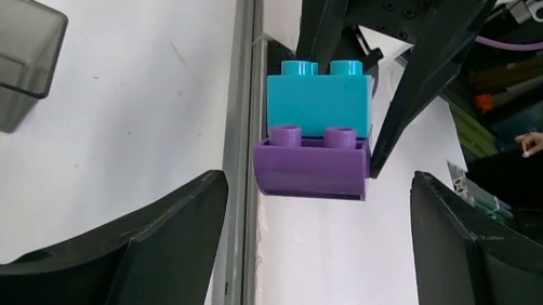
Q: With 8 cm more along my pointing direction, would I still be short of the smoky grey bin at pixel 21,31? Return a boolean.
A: true
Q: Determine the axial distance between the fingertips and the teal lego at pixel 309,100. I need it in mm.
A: 11 mm
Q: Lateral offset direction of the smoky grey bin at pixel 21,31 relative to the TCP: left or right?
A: left
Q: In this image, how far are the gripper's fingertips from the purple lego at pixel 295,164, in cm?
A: 3.0 cm
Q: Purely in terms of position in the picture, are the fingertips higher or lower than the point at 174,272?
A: higher
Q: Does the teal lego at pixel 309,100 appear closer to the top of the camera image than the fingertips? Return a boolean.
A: true
